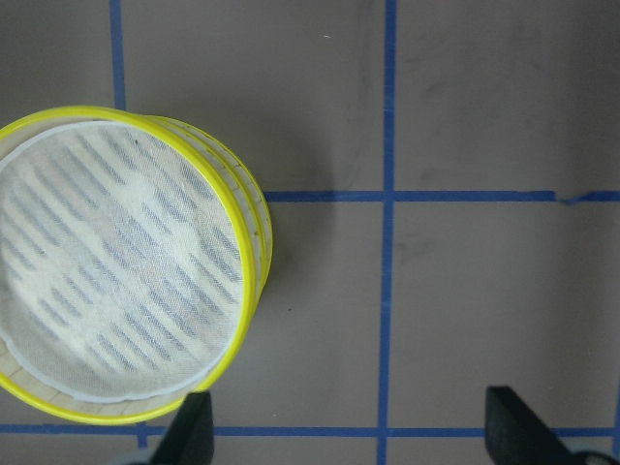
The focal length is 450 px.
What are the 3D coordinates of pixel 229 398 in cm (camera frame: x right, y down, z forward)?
(-8.7, 17.1, 45.1)

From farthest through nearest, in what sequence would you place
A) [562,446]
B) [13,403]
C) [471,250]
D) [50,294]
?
[13,403] > [471,250] > [50,294] > [562,446]

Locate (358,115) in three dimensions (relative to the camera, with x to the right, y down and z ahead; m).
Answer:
(0.039, -0.102, 0.403)

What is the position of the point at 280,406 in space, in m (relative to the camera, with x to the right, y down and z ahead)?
(-0.036, 0.179, 0.452)

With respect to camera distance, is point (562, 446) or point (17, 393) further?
point (17, 393)

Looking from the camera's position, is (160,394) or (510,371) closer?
(160,394)

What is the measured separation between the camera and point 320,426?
45.5cm

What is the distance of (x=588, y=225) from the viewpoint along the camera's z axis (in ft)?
1.37

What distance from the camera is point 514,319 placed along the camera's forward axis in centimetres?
43.4

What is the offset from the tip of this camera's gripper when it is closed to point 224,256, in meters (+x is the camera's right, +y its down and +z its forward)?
(-0.079, -0.040, 0.176)

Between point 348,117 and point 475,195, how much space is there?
137 millimetres

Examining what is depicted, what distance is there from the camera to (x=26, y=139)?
0.30 metres

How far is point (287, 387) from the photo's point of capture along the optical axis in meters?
0.45

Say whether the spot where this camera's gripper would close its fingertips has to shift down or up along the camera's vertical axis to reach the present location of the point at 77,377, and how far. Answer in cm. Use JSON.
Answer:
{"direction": "down", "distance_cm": 5.3}

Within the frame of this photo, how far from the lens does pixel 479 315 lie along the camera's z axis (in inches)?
17.06

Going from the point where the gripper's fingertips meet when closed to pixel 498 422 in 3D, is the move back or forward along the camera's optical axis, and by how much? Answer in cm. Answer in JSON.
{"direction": "back", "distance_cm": 2.4}

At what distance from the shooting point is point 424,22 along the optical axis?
1.277 ft

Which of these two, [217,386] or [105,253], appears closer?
[105,253]

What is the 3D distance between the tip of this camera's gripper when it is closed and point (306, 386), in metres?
0.30

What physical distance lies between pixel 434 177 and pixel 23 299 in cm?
35.3

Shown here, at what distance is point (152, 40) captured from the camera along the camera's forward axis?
1.292 feet

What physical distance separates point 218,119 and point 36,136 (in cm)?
14.8

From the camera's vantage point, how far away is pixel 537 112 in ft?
1.31

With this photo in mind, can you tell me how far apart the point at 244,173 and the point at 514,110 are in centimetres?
24.7

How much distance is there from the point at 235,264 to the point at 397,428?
0.839ft

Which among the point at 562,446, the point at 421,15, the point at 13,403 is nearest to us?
the point at 562,446

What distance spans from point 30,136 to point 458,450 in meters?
0.47
